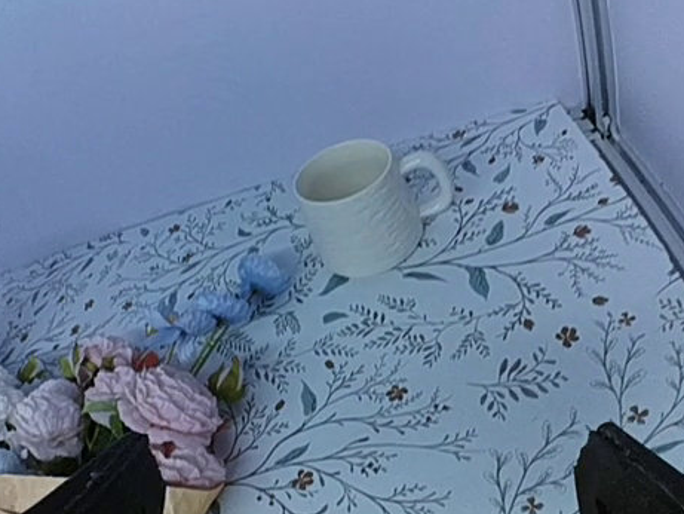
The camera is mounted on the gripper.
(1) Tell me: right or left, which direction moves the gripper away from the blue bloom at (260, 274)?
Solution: Right.
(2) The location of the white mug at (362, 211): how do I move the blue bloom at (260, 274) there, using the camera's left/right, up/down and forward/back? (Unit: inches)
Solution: Right 3.5 inches, up 2.2 inches, back 1.5 inches.
